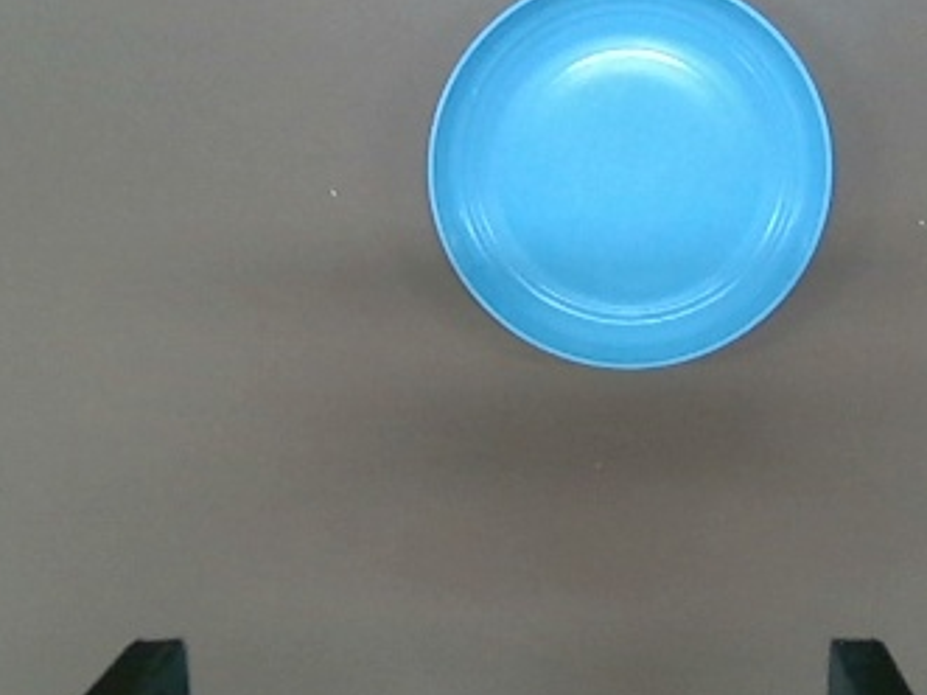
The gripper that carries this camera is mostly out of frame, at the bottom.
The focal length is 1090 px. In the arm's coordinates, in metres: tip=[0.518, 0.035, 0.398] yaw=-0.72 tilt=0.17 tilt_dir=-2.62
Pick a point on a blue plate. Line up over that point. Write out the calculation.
Blue plate: pixel (631, 155)
Spot straight below the gripper: (601, 183)
Offset right in the picture ≈ 0.015 m
Offset up in the picture ≈ 0.013 m
Picture right, in the arm's axes = (cos(yaw), sin(yaw)) = (cos(-0.72), sin(-0.72)) = (0.752, -0.659)
Picture up, in the arm's axes = (-sin(yaw), cos(yaw)) = (0.659, 0.752)
Move = offset right × picture right + offset up × picture up = 0.015 × (0.752, -0.659) + 0.013 × (0.659, 0.752) = (0.020, 0.000) m
Goal = tip + move = (0.518, 0.035) + (0.020, 0.000) = (0.538, 0.035) m
Length of the move = √(0.020² + 0.000²) = 0.02000 m
Lined up to begin with (within 0.02 m)? 0.02000 ≥ 0.02, so no
